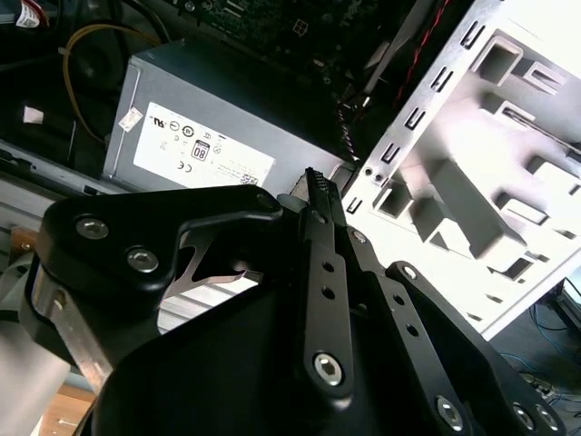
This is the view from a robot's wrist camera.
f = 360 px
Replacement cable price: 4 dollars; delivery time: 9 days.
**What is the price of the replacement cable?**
4 dollars

**If you stretched a string from the open computer case at (412, 123) straight to the spot at pixel (576, 320), how long would it be (mm)? Format: JSON**
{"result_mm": 1247}

**Estimate the true distance between the grey power supply at (182, 96) and the pale grey fixture at (490, 209). I need it in mm. Format: JSON**
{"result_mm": 246}

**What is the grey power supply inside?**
An open computer case

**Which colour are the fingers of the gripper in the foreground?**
Black

**Determine whether the grey power supply at (182, 96) or the pale grey fixture at (490, 209) is closer to the camera. Format: JSON**
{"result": "grey power supply"}

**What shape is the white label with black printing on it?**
The white label is rectangular.

